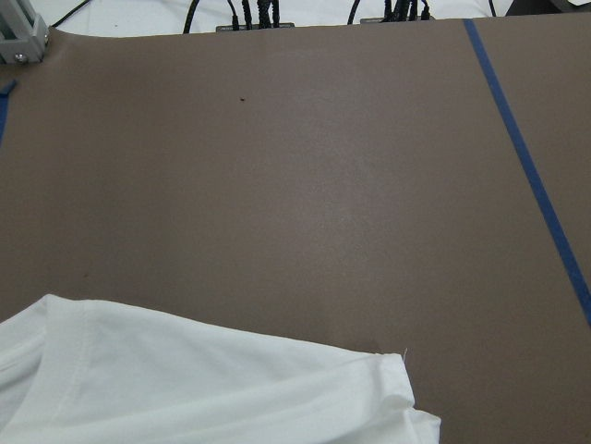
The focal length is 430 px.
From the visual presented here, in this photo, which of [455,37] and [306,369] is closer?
[306,369]

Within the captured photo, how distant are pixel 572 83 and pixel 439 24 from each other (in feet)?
0.420

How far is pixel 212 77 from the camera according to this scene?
0.356m

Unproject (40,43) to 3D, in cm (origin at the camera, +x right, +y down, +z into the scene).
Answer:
(-20.3, -14.0, 33.6)

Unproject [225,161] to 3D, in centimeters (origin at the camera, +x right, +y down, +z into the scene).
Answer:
(-5.3, -4.4, 31.9)

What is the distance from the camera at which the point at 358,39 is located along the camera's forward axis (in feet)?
1.263

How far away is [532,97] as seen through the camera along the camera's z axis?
36.4 centimetres

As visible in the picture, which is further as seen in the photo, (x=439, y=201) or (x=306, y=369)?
(x=439, y=201)

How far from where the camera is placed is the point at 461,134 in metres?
0.342

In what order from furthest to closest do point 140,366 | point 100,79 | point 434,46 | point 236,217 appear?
point 434,46, point 100,79, point 236,217, point 140,366

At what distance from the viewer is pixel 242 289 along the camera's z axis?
0.903 feet

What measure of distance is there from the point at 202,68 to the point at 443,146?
20.8 centimetres

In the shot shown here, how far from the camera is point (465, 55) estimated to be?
382 mm

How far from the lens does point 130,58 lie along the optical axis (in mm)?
360

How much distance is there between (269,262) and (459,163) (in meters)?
0.167

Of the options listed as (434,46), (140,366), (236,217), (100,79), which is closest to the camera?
(140,366)

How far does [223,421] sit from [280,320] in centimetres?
6.5

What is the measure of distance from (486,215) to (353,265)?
107mm

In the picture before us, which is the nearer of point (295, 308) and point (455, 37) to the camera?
point (295, 308)

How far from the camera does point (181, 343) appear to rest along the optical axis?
257 millimetres

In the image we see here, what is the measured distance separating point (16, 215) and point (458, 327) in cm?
30.4

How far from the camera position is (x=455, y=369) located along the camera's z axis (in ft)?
0.853

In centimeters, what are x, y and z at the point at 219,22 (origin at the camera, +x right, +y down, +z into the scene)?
(-9.7, -24.8, 53.5)
